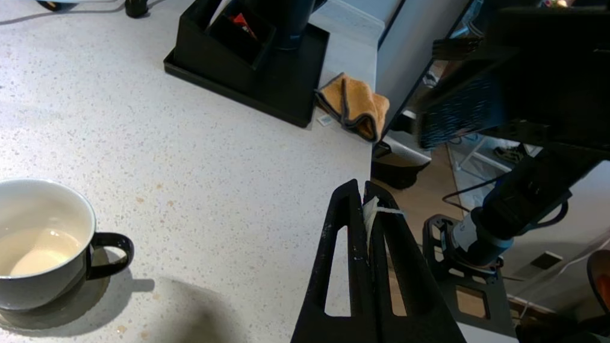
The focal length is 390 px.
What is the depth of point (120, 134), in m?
0.483
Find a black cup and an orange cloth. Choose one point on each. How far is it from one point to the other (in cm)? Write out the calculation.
Black cup: pixel (20, 240), depth ≈ 31.1 cm
Orange cloth: pixel (354, 105), depth ≈ 69.2 cm
Gap across the image ≈ 36.4 cm
Depth gap = 69.2 − 31.1 = 38.1 cm
Distance = √(gap across the image² + depth gap²) = √(36.4² + 38.1²) = 52.7 cm
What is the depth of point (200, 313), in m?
0.398
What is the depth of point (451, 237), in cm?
66.2
